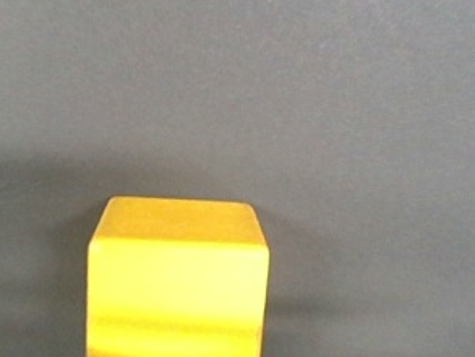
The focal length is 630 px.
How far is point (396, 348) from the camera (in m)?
0.234
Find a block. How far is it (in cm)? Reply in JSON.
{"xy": [177, 265], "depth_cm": 16.2}
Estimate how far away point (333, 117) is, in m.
0.218
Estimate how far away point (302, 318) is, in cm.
23.1
